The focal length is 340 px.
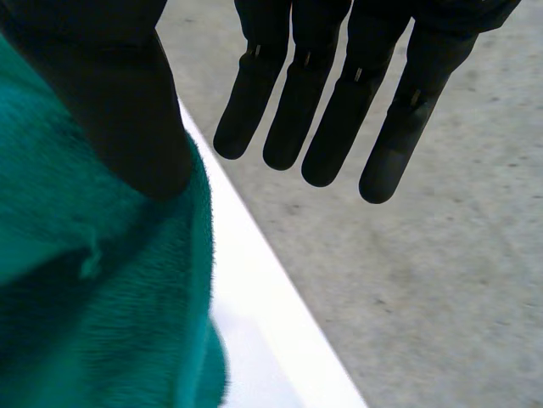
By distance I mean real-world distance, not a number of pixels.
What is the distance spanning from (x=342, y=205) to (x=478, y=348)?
0.920ft

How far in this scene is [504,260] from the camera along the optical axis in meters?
0.459

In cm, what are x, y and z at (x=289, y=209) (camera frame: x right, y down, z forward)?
(3.6, 1.4, 57.4)

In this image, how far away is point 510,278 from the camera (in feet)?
1.495

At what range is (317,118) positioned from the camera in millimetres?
560

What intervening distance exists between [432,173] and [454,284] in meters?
0.164

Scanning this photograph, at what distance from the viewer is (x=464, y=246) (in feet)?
1.564

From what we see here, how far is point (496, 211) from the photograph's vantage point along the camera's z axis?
46.2 centimetres

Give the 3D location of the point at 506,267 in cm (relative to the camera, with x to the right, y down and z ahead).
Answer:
(32.9, 9.1, 45.7)

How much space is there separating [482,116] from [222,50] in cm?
44.8

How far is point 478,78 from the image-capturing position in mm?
472

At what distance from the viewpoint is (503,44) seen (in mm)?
461

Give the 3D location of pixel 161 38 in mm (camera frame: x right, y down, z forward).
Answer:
(-217, -329, 673)

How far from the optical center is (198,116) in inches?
25.18

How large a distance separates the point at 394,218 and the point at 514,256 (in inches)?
6.39

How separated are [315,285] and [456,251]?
0.719 feet

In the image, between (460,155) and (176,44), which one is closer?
(460,155)

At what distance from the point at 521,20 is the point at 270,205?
17.62 inches

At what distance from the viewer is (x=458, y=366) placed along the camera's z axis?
47.9 centimetres

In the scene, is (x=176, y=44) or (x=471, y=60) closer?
(x=471, y=60)
